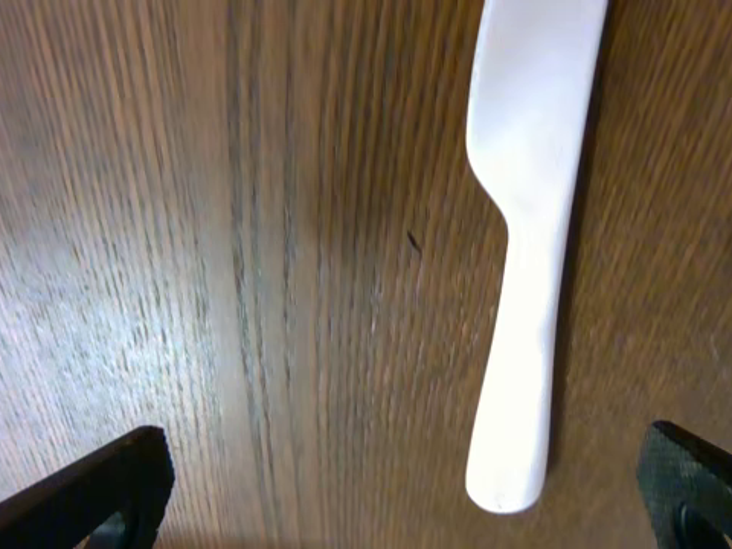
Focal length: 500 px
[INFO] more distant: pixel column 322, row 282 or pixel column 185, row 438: Pixel column 185, row 438
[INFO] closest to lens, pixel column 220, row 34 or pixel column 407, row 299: Pixel column 220, row 34
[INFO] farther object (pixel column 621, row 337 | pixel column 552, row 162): Pixel column 621, row 337
